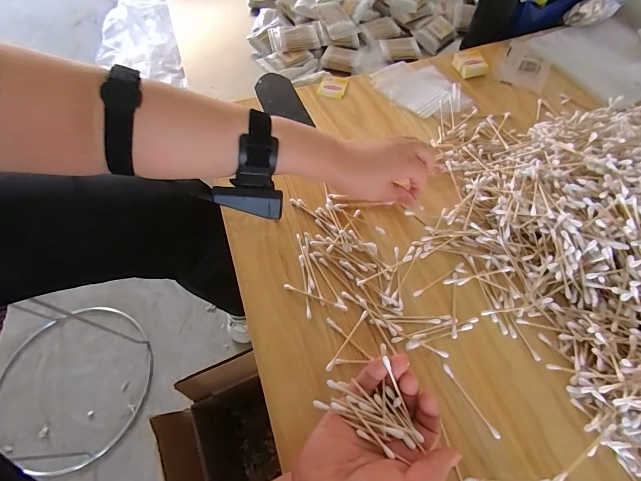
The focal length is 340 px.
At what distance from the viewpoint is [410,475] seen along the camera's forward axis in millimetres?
254

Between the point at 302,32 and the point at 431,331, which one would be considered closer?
the point at 431,331

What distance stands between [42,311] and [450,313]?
935mm

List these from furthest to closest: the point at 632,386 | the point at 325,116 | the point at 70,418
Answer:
the point at 70,418, the point at 325,116, the point at 632,386

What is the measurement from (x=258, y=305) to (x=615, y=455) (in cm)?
34.5

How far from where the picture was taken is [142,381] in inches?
31.40

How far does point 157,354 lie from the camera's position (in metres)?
0.821

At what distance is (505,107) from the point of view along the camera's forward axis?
51.1cm

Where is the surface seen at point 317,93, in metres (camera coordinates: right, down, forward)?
(-0.004, -0.227, 0.517)

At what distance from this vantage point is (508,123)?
0.491 meters

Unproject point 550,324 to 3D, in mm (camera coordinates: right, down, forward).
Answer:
(234, 85, 350)

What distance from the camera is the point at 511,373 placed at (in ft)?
1.090

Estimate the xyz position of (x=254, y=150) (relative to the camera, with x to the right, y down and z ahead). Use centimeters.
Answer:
(-6.1, -8.3, 31.3)

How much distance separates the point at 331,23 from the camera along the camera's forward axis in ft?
2.051

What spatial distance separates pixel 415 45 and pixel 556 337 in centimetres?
55.0

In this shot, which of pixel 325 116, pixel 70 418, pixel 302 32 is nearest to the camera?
pixel 325 116

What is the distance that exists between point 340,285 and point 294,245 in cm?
7.1

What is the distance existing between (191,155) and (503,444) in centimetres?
37.8

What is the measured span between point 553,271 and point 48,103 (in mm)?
460

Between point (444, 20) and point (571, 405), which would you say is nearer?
point (571, 405)

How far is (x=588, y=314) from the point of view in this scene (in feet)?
1.103

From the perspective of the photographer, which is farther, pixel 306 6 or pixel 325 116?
pixel 306 6

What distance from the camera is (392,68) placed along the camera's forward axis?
54.1 cm
